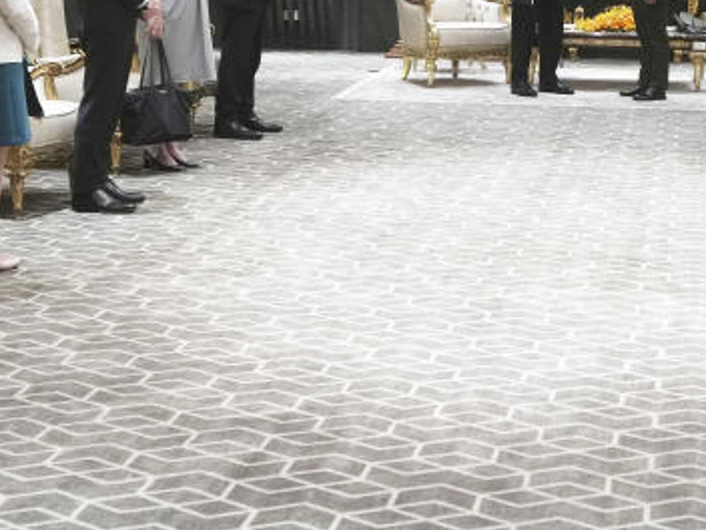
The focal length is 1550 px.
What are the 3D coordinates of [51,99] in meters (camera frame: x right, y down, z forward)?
(-1.47, -0.81, 7.64)

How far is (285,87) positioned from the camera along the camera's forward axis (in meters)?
12.5

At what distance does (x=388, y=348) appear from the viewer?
16.8ft

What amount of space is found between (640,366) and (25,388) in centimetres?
188

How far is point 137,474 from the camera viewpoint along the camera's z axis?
3975 mm

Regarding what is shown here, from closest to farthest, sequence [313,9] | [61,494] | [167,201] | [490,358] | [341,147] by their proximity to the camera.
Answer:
1. [61,494]
2. [490,358]
3. [167,201]
4. [341,147]
5. [313,9]

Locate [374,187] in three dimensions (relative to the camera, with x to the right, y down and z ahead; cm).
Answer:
(11, -40, 797)

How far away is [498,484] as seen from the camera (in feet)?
12.8

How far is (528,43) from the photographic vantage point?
1197cm

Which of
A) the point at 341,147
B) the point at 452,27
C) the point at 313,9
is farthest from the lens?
the point at 313,9

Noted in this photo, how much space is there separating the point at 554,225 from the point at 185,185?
6.61 ft

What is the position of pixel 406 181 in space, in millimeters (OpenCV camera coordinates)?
(281, -439, 8148)

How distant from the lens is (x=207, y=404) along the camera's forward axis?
4538mm

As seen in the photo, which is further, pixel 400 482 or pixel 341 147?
pixel 341 147

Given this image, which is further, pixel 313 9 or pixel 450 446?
pixel 313 9

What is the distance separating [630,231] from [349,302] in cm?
176

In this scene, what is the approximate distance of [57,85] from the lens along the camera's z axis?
814 cm

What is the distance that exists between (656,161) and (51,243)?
3.75 metres

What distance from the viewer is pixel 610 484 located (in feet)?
12.7

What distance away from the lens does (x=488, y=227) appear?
7.00 m

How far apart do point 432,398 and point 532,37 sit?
782cm

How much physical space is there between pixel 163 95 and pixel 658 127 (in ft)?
12.4

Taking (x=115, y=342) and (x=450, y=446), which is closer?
(x=450, y=446)
